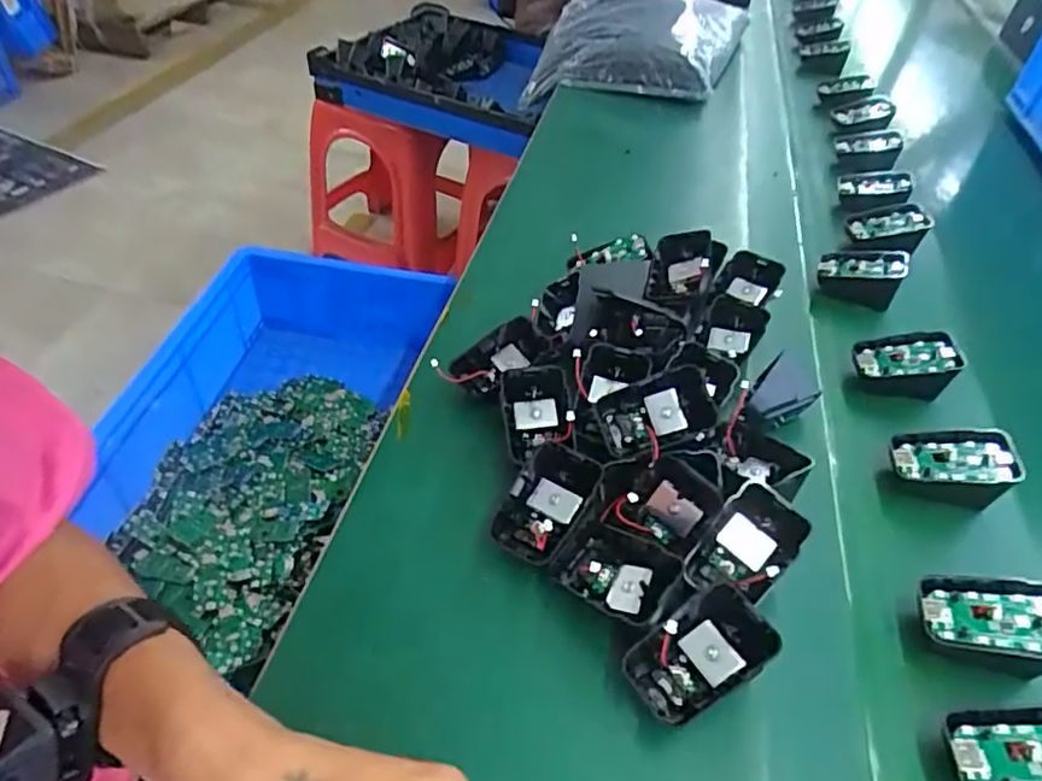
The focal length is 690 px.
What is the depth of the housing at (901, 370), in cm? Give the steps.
Edge pixels: (854, 369), (964, 364)
Real size ≈ 8.4 cm
Size in the image = √((964 − 854)² + (369 − 364)²) = 110 px
Depth = focal length × real size / size in the image = 690 × 8.4 / 110 = 52.7 cm
